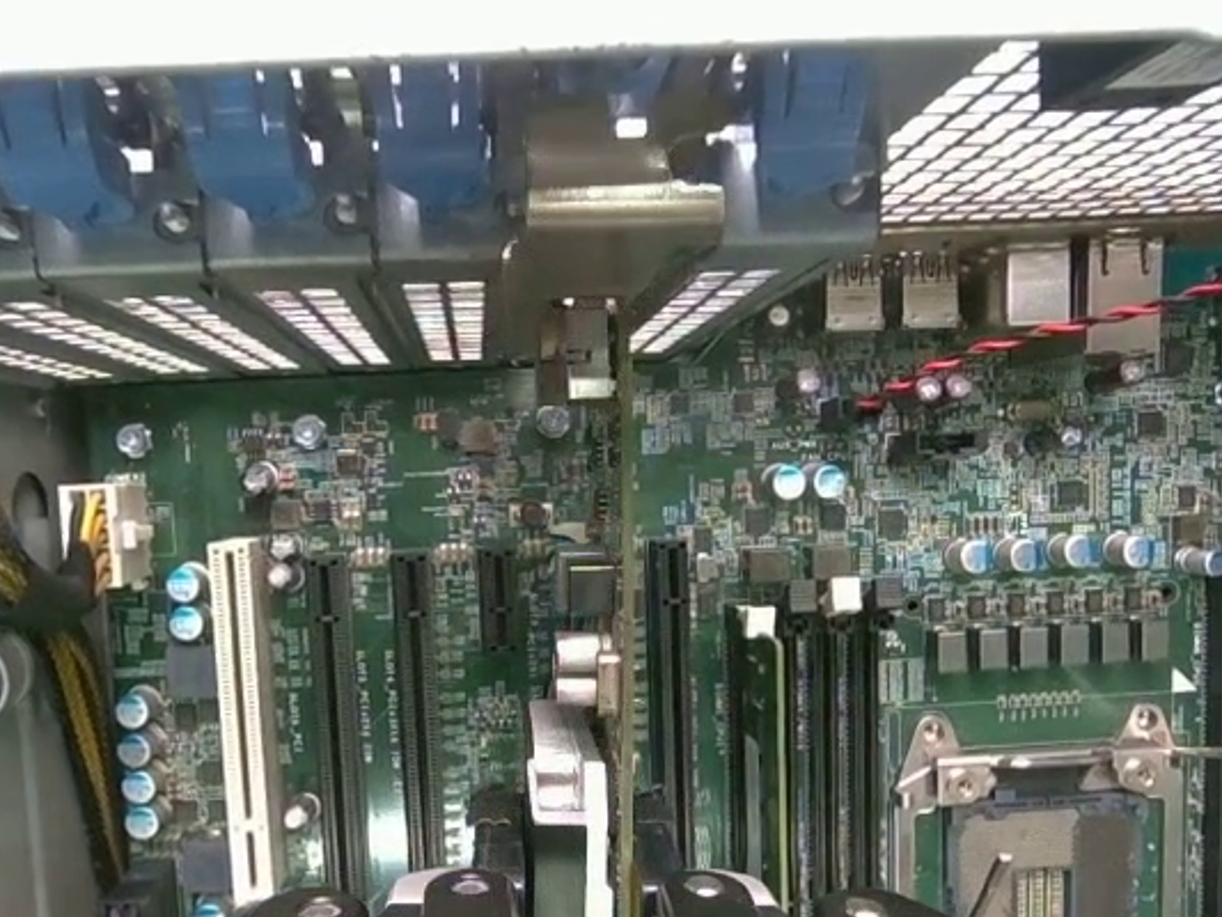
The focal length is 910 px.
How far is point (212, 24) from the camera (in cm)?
6.6
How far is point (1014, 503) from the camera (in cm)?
22.4
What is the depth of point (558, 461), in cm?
21.9
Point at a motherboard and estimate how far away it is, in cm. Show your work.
Location: (920, 601)
Edge pixels: (110, 601), (1204, 658)
Size in pixels = √((1204 − 110)² + (658 − 601)²) = 1095 px
Actual size ≈ 27.5 cm
Distance = focal length × actual size ÷ size in pixels = 910 × 27.5 ÷ 1095 = 22.9 cm
